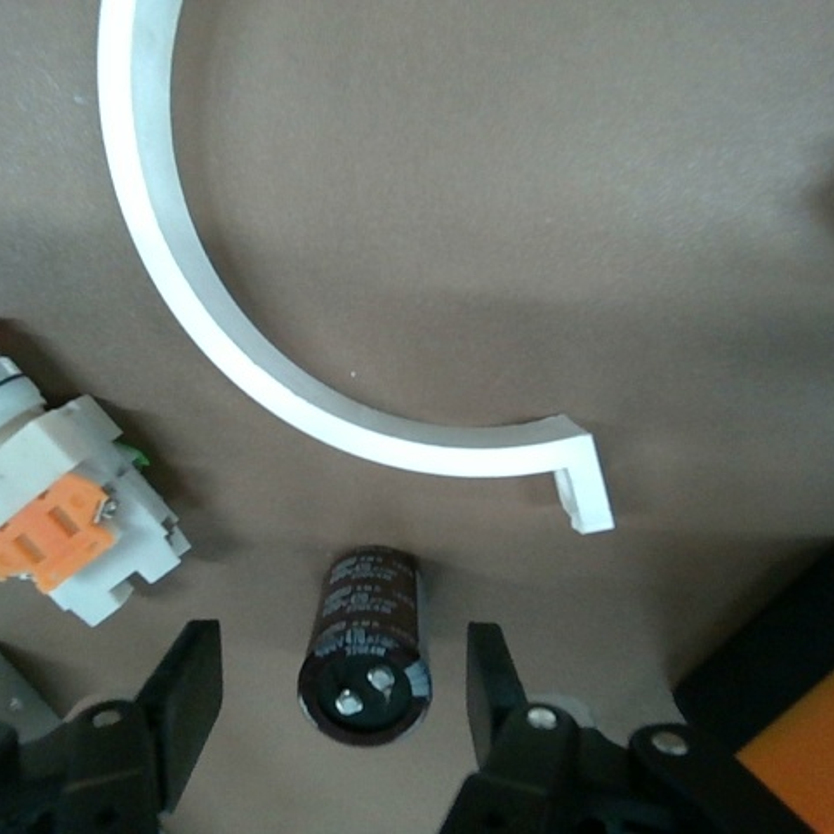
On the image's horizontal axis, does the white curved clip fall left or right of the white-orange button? right
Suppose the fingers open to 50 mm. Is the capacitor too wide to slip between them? no
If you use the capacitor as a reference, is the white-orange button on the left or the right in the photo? left
